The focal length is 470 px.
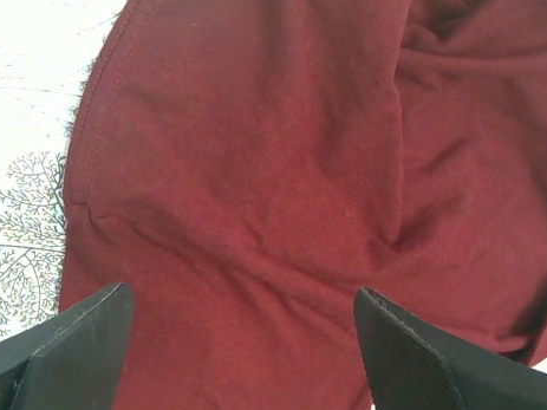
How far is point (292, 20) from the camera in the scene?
0.711 feet

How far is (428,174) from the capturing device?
0.918 feet

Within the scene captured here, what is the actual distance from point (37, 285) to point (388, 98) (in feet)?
0.59

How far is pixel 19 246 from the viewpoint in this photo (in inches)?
7.08

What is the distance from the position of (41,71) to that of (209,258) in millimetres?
106

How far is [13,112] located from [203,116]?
7.6cm

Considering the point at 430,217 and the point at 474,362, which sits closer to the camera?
the point at 474,362

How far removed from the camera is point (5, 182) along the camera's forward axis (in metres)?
0.17

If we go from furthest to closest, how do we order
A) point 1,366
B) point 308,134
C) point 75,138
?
point 308,134 > point 75,138 > point 1,366

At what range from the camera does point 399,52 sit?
252 millimetres

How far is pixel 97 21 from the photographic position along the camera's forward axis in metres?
0.18

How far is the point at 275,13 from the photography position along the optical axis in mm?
214

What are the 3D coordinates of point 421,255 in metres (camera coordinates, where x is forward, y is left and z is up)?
(0.285, -0.089, -0.031)

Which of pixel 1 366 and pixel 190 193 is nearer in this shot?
pixel 1 366

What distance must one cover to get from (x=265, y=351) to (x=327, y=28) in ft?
0.54

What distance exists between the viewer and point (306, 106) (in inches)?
9.11

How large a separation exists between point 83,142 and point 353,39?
0.421 ft

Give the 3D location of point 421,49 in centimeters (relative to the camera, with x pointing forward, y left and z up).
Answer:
(26.2, -8.0, 8.4)

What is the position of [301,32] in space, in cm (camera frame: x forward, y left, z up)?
(22.0, -1.3, 7.9)

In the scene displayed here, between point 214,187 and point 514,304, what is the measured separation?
0.876 feet

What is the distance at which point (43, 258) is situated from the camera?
18.5 centimetres

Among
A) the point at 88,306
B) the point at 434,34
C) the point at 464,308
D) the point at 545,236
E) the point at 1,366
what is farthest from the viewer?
the point at 545,236

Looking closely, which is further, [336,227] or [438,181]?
[438,181]
